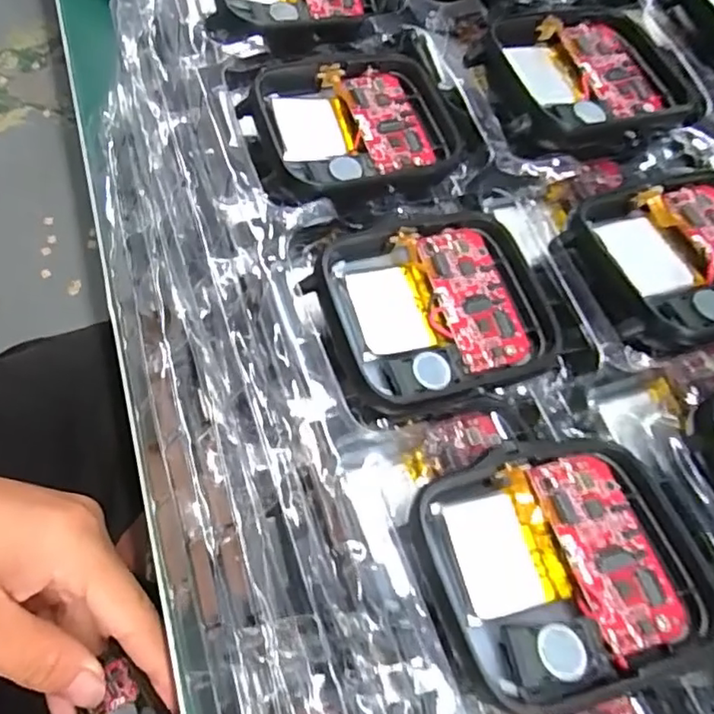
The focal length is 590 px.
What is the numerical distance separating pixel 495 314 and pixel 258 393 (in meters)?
0.06

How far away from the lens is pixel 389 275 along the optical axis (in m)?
0.12

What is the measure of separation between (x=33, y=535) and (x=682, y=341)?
7.75 inches

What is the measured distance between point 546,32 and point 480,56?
2.3cm

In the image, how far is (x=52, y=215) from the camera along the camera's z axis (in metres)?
0.95

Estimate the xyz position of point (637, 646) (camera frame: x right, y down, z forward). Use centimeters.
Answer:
(4.2, 4.5, 10.5)

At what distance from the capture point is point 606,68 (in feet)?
0.51

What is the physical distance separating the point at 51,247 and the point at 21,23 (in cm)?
50.0

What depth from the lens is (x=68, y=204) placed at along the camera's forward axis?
964 millimetres

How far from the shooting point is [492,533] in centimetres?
10.7

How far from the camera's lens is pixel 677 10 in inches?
6.58

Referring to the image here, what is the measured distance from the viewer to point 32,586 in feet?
0.64

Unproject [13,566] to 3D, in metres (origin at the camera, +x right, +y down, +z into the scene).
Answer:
(-0.121, 0.074, 0.187)

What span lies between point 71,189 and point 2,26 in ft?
1.42

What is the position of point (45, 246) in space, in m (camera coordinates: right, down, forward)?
(-0.548, -0.195, 0.932)

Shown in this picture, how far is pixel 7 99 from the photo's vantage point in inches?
39.32

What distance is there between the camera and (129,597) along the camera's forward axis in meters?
0.20
